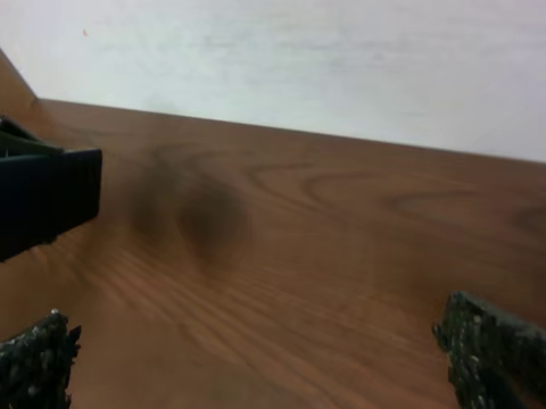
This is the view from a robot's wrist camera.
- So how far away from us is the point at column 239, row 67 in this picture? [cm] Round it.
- 54 cm
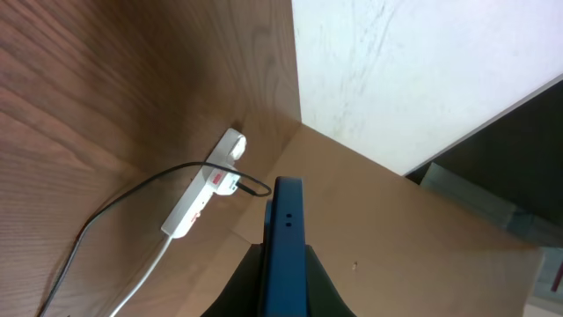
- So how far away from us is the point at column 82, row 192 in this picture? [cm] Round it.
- 28 cm
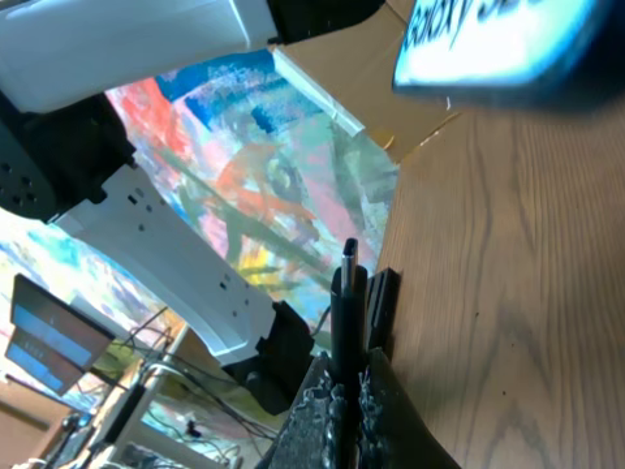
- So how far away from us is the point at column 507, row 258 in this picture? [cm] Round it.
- 44 cm
